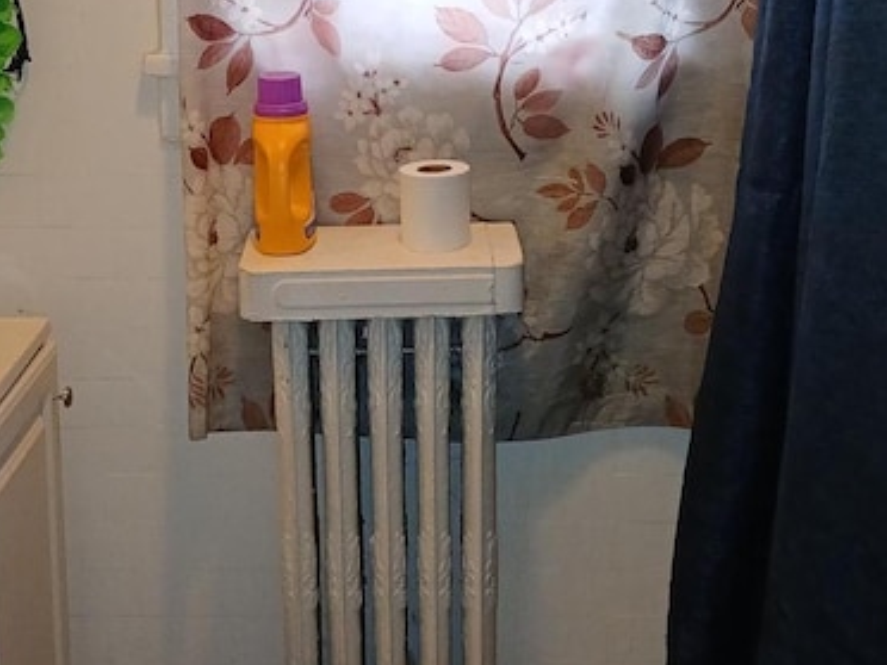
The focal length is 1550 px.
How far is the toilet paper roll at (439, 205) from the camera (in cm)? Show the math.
Opposite edges: (434, 159), (434, 252)
Actual size ≈ 11.8 cm
Size in the image = 252 - 159 = 93 px
Distance = focal length · actual size / size in the image = 1550 · 11.8 / 93 = 196.7 cm
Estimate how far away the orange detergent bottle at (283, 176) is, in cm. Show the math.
Opposite edges: (280, 72), (286, 256)
Actual size ≈ 23.4 cm
Size in the image = √((286 - 280)² + (256 - 72)²) = 184 px
Distance = focal length · actual size / size in the image = 1550 · 23.4 / 184 = 197.1 cm
